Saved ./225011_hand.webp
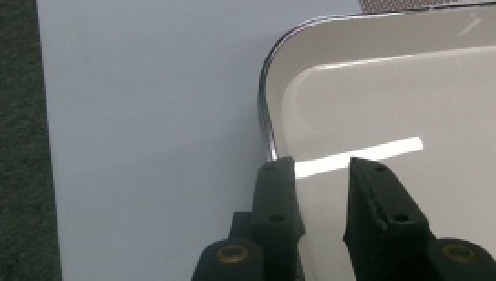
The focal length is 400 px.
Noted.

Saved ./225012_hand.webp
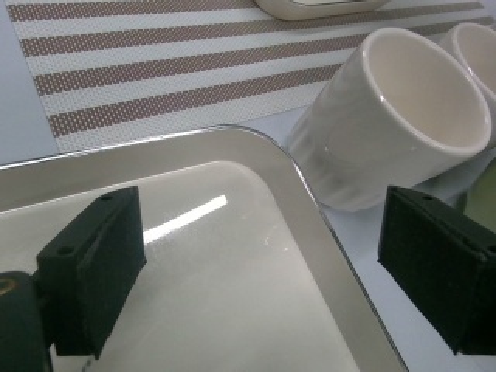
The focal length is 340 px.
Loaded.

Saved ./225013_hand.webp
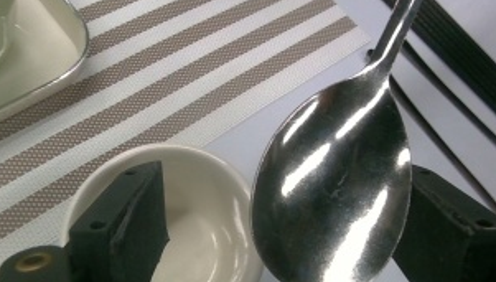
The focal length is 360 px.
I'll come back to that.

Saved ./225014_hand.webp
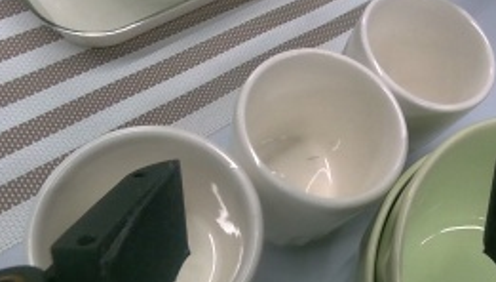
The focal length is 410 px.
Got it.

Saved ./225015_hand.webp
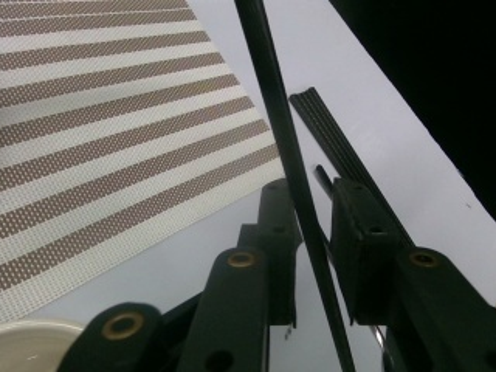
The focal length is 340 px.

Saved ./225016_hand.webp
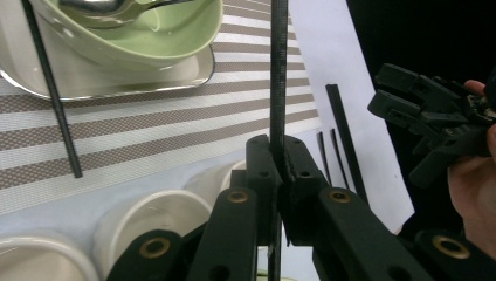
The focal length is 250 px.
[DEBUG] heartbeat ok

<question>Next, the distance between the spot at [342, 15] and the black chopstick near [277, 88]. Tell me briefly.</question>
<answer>Somewhere around 18.0 inches.</answer>
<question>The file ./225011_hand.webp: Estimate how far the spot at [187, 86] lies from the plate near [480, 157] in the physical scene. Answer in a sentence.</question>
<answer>That's roughly 4.9 inches.</answer>
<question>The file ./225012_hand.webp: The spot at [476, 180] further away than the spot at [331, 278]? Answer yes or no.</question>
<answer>yes</answer>
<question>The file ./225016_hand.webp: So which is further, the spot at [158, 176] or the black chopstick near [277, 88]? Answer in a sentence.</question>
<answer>The spot at [158, 176] sits farther back.</answer>
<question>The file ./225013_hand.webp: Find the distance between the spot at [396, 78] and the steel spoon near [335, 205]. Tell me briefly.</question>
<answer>Best guess: 7.9 inches.</answer>
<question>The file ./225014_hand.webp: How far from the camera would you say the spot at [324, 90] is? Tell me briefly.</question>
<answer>6.7 inches or so.</answer>
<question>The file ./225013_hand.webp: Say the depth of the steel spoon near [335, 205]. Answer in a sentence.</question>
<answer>I'd estimate 2.9 inches.</answer>
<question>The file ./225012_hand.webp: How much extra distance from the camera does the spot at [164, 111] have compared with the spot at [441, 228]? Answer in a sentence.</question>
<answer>I'd say 3.5 inches.</answer>
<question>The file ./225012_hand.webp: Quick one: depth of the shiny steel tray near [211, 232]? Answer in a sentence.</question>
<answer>Its depth is about 5.7 inches.</answer>
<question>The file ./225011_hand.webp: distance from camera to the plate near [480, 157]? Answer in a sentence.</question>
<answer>That's 6.0 inches.</answer>
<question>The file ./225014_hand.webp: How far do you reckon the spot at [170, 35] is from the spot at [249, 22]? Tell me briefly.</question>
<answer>Estimated: 1.8 inches.</answer>
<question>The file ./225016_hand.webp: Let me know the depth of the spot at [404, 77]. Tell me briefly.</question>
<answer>11.8 inches from the camera.</answer>
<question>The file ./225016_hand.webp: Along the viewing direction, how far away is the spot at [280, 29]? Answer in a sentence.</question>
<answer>The depth is 3.3 inches.</answer>
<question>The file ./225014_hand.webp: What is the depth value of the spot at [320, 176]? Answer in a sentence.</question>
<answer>It's 7.9 inches away.</answer>
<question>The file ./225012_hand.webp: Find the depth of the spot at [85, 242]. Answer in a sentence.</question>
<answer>It's about 2.6 inches away.</answer>
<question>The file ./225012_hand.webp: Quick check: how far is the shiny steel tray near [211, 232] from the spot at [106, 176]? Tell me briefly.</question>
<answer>approx 2.0 inches</answer>
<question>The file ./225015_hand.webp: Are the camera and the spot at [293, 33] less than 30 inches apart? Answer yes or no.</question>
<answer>yes</answer>
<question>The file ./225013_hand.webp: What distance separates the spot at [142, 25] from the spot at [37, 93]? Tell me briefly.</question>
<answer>approx 3.1 inches</answer>
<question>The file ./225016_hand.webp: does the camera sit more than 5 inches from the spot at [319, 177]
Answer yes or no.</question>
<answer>no</answer>
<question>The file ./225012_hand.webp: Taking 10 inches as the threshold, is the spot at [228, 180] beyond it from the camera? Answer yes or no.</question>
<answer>no</answer>
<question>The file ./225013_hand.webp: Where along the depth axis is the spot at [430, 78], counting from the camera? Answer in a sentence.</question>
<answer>The camera is 10.0 inches from the spot at [430, 78].</answer>
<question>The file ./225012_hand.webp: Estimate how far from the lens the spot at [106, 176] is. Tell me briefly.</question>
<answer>Around 5.1 inches.</answer>
